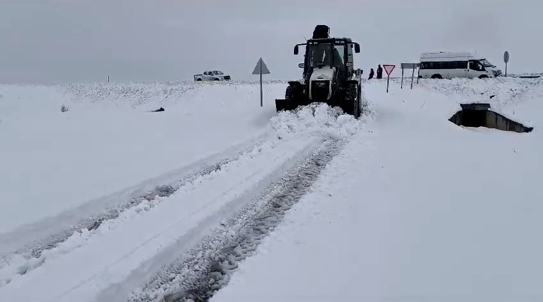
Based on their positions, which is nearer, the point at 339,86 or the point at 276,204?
the point at 276,204

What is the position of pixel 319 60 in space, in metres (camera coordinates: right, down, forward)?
(1.70, -3.17, 13.90)

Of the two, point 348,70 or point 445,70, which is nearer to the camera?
point 348,70

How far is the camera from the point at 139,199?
5.36 metres

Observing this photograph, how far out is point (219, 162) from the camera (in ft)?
24.6

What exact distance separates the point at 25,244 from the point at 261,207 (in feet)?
8.59

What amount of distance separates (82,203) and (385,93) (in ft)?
60.3

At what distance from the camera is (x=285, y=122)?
11.4m

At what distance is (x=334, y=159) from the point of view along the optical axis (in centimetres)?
761

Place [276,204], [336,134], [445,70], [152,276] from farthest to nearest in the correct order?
[445,70] > [336,134] > [276,204] > [152,276]

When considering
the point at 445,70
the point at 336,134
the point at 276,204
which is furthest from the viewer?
the point at 445,70

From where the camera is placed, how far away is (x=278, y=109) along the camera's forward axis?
13.2m

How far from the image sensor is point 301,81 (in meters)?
13.9

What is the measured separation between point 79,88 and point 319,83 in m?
25.7

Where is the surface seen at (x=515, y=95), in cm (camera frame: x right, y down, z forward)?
(1486, -336, 2411)

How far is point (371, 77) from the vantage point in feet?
122

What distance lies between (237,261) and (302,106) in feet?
30.2

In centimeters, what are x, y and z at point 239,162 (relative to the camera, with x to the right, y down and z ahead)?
(-58, 21, 725)

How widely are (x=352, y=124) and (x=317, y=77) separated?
2453 millimetres

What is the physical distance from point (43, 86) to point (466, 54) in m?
34.6

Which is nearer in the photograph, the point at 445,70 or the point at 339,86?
the point at 339,86

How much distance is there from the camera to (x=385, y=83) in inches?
1038

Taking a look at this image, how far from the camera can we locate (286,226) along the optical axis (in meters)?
4.39
